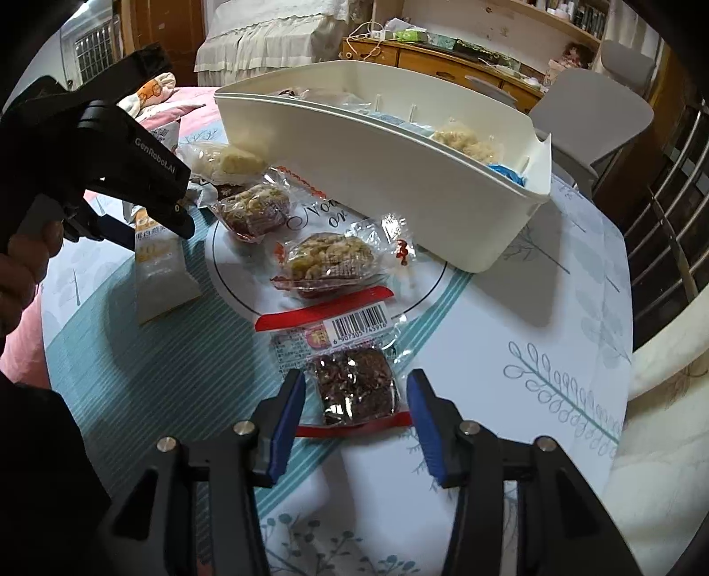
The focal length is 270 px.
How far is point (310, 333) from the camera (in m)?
0.161
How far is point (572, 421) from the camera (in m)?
0.137
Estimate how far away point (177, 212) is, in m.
0.152
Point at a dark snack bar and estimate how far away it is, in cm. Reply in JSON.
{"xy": [355, 390], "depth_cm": 13.6}
